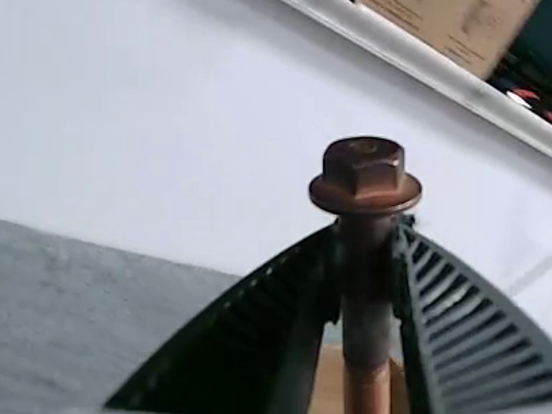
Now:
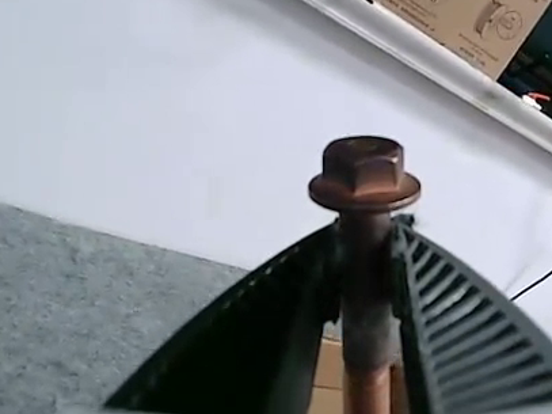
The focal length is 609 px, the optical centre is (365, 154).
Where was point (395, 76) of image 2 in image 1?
[382, 77]
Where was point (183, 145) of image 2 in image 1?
[170, 151]
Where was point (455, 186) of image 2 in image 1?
[444, 186]
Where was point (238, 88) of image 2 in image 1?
[224, 93]
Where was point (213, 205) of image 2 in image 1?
[202, 210]
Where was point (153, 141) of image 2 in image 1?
[140, 147]
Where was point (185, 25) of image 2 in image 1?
[169, 30]
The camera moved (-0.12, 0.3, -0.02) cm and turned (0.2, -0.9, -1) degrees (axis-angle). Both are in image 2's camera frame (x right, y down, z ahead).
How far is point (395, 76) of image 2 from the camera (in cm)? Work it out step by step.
Match in image 1: (382, 77)
Lens distortion: small
With the camera's turn undone = (382, 77) rotated by (-0.2, 0.9, 1) degrees = (393, 80)
Disparity in y = 80 − 76 = 4 px, too small to triangulate
Depth by eye ≈ 56.3 cm
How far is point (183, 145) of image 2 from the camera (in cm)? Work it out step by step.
Match in image 1: (170, 151)
Lens distortion: small
With the camera's turn undone = (170, 151) rotated by (-0.2, 0.9, 1) degrees = (181, 150)
Disparity in y = 150 − 145 = 5 px, too small to triangulate
Depth by eye ≈ 50.1 cm
